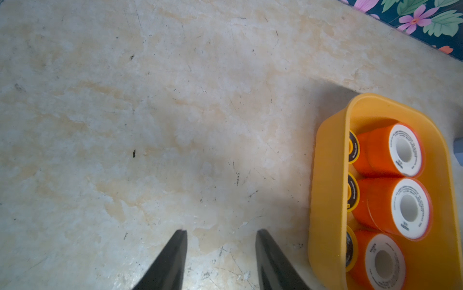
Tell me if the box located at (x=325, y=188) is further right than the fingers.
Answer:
yes
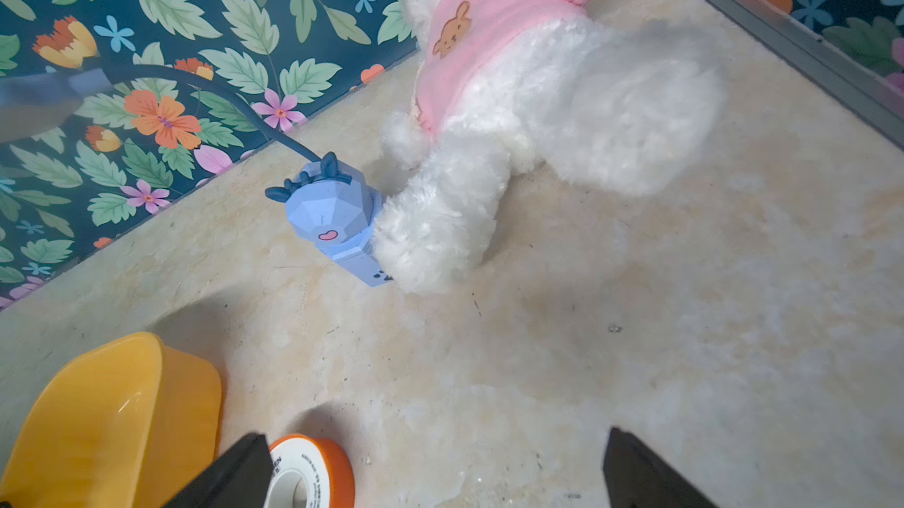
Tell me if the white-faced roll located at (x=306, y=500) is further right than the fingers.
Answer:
no
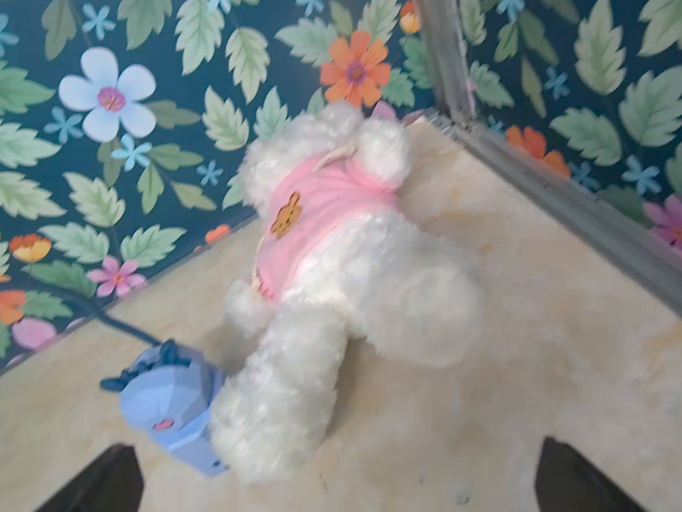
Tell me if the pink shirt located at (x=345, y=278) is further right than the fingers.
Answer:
yes
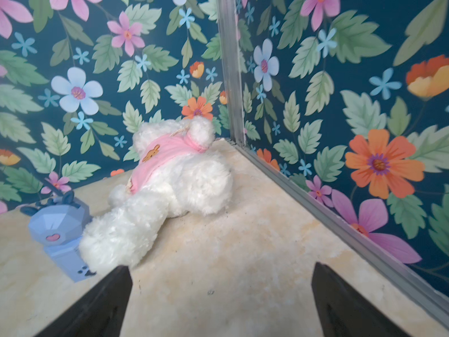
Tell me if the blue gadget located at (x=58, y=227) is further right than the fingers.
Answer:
no
